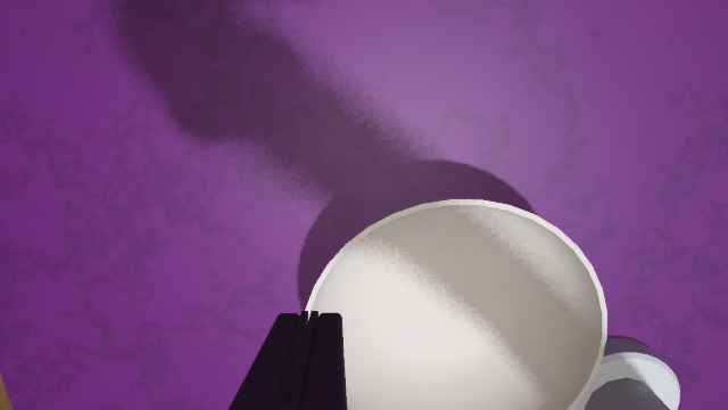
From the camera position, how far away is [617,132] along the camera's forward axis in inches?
10.35

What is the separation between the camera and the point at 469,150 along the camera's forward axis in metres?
0.266

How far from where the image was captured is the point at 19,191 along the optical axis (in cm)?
27.4

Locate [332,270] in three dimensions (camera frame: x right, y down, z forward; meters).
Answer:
(-0.019, 0.039, 0.245)

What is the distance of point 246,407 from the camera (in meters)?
0.074

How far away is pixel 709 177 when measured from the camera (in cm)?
27.1

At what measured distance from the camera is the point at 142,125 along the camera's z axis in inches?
10.30

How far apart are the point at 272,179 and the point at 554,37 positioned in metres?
0.196

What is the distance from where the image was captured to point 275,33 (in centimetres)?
24.6

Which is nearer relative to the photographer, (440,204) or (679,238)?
(440,204)

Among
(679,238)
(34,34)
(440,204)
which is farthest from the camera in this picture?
(679,238)

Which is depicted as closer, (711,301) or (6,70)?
(6,70)

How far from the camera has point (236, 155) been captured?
0.876ft

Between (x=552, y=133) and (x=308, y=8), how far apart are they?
17.0 cm

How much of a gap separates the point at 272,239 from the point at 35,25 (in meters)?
0.191

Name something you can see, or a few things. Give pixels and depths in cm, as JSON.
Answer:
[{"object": "bowl", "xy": [464, 310], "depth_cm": 29.5}]

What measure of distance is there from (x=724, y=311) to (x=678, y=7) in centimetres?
21.7

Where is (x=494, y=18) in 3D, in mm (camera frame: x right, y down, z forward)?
(78, -111, 244)
